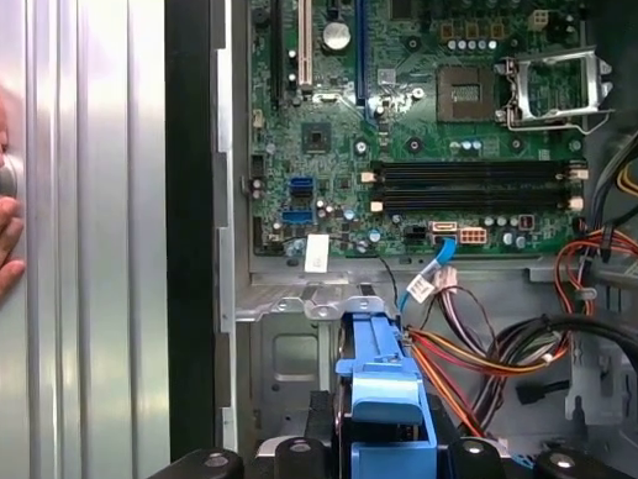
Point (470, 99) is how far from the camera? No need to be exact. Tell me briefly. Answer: The depth of point (470, 99) is 0.35 metres.
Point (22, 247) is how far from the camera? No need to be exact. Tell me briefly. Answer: The depth of point (22, 247) is 0.39 metres.
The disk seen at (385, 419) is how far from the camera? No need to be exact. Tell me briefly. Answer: The depth of the disk seen at (385, 419) is 0.12 metres.
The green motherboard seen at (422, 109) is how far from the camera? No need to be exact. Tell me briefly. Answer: The depth of the green motherboard seen at (422, 109) is 0.35 metres.
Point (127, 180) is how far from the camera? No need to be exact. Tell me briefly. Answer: The depth of point (127, 180) is 0.39 metres.
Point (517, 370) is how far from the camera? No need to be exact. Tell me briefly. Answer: The depth of point (517, 370) is 0.29 metres.
